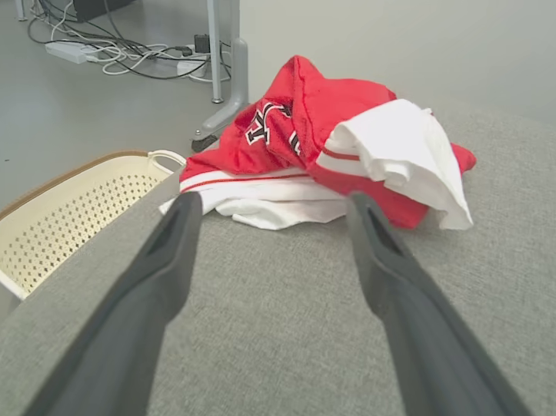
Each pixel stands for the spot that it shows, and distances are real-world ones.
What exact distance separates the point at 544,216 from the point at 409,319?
0.256 metres

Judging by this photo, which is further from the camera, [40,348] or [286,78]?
[286,78]

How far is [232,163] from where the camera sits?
26.1 cm

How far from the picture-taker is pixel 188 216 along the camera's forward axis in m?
0.095

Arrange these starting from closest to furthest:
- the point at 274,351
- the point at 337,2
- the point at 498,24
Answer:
1. the point at 274,351
2. the point at 498,24
3. the point at 337,2

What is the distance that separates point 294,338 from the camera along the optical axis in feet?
0.663

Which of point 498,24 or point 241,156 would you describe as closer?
point 241,156

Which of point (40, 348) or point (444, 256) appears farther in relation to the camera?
point (444, 256)

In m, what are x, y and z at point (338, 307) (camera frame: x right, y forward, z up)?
(0.034, 0.214, -0.055)

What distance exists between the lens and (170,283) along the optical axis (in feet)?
0.264

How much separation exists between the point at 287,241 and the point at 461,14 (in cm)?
59.0

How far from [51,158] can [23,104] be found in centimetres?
37.4

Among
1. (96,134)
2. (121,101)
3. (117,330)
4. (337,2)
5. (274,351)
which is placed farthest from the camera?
(121,101)

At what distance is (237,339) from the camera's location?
20.4 cm

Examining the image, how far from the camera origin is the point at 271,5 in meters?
0.784

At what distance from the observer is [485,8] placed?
579mm

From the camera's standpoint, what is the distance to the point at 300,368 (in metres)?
0.192

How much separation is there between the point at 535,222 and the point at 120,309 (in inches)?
11.18

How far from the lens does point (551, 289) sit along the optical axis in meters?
0.219

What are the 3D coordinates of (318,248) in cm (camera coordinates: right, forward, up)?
(2.6, 24.4, -2.6)

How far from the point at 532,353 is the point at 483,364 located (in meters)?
0.170

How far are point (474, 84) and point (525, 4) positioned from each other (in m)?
0.155

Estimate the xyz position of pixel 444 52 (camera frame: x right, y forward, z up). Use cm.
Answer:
(30.4, 65.7, 28.5)
